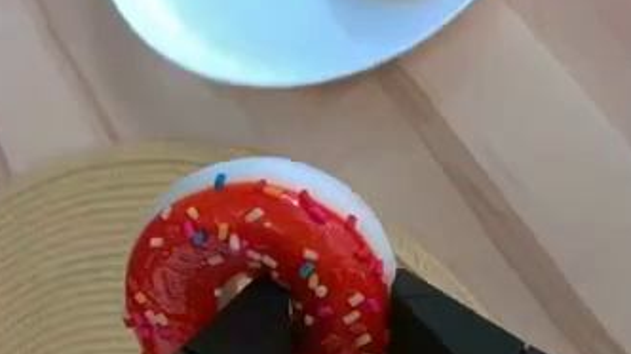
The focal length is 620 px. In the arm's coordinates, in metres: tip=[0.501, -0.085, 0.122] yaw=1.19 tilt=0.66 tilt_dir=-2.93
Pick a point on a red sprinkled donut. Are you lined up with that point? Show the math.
Red sprinkled donut: pixel (333, 288)
Spot straight below the gripper: (346, 301)
Error right in the picture: about 0.002 m
Error up in the picture: about 0.002 m
Picture right, in the arm's axes = (cos(yaw), sin(yaw)) = (cos(1.19), sin(1.19)) = (0.372, 0.928)
Picture up, in the arm's axes = (-sin(yaw), cos(yaw)) = (-0.928, 0.372)
Move = error right * picture right + error up * picture up = 0.002 * (0.372, 0.928) + 0.002 * (-0.928, 0.372) = (-0.001, 0.003) m
Goal = tip + move = (0.501, -0.085) + (-0.001, 0.003) = (0.500, -0.082) m
Length of the move = sqrt((-0.001)^2 + 0.003^2) = 0.003 m
Lined up (within 0.02 m)? 0.003 < 0.02, so yes
